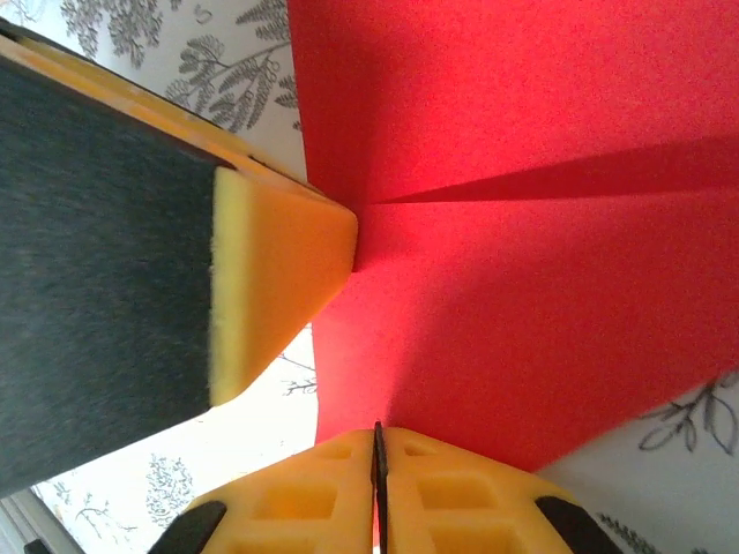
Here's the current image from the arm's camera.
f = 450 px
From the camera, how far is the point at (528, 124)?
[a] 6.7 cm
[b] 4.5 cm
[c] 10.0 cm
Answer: a
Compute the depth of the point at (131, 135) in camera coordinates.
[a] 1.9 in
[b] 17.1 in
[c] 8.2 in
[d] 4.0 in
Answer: a
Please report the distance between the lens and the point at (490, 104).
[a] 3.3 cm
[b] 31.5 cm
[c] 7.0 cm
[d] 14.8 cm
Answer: c
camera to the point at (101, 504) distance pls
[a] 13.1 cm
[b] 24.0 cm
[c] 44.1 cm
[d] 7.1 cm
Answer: b
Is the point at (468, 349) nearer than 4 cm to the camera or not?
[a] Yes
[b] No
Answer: b
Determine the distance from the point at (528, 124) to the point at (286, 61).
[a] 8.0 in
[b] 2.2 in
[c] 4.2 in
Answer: b
